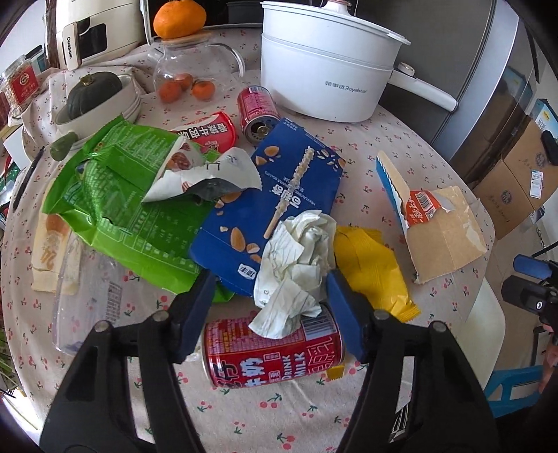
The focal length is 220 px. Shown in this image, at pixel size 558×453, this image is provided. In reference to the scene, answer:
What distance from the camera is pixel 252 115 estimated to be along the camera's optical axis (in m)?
0.23

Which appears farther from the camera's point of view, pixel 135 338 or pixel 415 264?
pixel 415 264

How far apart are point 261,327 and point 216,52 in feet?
1.17

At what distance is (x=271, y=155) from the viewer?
0.19m

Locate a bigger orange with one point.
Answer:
(179,17)

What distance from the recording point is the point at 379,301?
14.4cm

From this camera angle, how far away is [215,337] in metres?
0.11

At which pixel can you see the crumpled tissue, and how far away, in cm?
(296, 258), 11.3 cm

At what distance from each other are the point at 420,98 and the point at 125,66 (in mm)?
704

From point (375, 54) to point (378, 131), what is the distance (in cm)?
15.0

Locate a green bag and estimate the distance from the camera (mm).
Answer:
[115,206], 123 mm

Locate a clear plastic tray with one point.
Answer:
[87,296]

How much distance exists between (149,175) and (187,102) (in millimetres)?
234

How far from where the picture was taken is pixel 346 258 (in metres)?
0.14

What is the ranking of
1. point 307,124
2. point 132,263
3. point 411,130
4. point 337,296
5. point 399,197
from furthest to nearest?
point 411,130, point 307,124, point 399,197, point 132,263, point 337,296

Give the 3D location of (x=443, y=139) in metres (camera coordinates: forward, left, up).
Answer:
(0.380, -0.435, 0.201)

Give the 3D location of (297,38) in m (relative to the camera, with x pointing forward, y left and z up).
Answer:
(0.197, -0.035, 0.228)

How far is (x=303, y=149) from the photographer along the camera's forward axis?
212 mm

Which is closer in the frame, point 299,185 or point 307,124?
point 299,185

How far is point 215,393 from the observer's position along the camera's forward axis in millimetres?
120

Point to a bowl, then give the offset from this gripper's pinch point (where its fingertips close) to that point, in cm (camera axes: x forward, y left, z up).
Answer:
[101,111], offset (6.5, 22.9, 18.1)

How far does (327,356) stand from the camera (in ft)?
0.35

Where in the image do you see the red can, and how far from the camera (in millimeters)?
(275, 348), 105 millimeters
